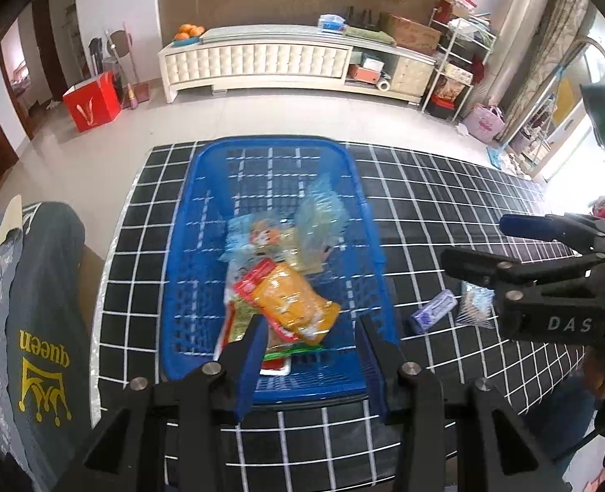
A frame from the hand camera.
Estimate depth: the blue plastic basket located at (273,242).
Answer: ~28.2 centimetres.
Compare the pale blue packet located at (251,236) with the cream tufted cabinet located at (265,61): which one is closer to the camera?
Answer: The pale blue packet.
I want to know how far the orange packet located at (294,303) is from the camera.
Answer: ~26.4 centimetres.
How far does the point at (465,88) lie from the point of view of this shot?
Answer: ~124.8 centimetres.
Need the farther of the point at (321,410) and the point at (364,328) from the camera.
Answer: The point at (321,410).
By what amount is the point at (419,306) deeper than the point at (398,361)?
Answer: ~23.7 centimetres.
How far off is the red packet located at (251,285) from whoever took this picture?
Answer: ~27.1 centimetres.
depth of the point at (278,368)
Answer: ~25.0 centimetres.
